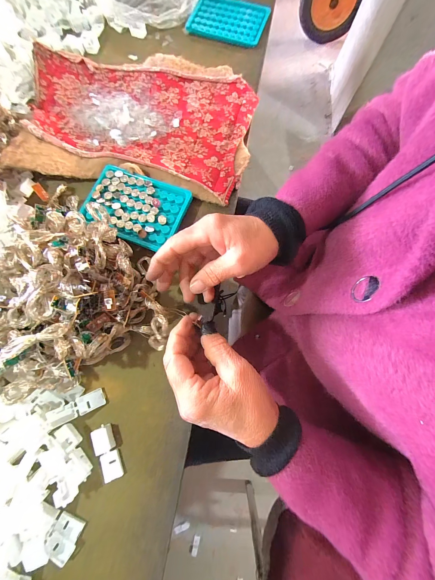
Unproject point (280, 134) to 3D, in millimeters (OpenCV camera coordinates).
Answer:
(319, -787, 1180)

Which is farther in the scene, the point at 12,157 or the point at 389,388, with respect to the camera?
the point at 12,157

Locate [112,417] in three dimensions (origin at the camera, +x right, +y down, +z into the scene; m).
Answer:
(-0.122, 0.148, 0.271)

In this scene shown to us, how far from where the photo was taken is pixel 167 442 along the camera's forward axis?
263 mm

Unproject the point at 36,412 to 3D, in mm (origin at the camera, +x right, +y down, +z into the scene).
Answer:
(-196, 133, 252)

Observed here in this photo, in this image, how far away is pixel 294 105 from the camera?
48.03 inches

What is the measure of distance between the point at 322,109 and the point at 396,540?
1607mm

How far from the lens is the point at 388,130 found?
0.829 feet

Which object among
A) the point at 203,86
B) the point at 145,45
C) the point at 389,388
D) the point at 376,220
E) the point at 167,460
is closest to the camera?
the point at 389,388

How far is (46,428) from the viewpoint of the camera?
0.246 metres

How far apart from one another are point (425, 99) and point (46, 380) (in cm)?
46.2

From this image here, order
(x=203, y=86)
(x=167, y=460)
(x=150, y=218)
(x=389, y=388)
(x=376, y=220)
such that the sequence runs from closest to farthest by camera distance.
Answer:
1. (x=389, y=388)
2. (x=376, y=220)
3. (x=167, y=460)
4. (x=150, y=218)
5. (x=203, y=86)

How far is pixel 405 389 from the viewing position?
6.46 inches

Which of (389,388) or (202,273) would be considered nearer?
(389,388)

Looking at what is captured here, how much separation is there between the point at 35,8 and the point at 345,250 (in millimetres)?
639

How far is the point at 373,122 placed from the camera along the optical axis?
0.260 metres

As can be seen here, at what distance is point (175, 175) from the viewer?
328 millimetres

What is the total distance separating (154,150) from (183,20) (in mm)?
274

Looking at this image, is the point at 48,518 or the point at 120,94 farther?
the point at 120,94

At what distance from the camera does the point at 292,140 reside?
1.183m

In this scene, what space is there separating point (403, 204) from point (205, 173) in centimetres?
24.1

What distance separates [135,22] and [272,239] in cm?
48.1

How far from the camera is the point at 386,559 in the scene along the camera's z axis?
7.30 inches
